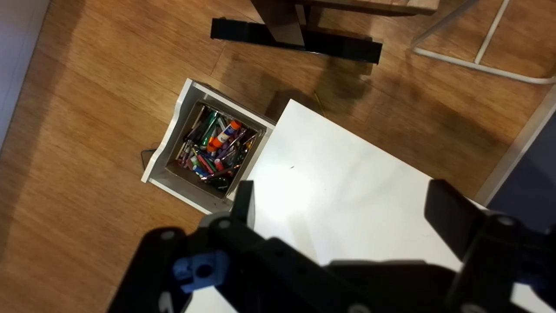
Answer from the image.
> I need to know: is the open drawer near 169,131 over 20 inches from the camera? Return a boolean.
true
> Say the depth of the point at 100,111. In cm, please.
143.6 centimeters
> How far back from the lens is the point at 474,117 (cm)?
122.1 centimeters
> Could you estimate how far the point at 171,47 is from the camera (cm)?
136.1 centimeters
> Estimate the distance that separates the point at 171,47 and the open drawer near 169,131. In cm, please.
63.3 centimeters
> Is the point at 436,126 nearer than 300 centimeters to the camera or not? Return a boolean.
true
